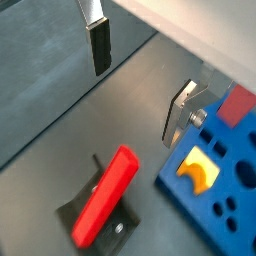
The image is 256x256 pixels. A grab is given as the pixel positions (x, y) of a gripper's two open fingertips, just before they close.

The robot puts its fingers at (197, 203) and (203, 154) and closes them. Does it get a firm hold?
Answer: Yes

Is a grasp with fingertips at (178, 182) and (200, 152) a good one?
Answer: Yes

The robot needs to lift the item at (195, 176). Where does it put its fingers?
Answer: [[185, 190], [210, 159]]

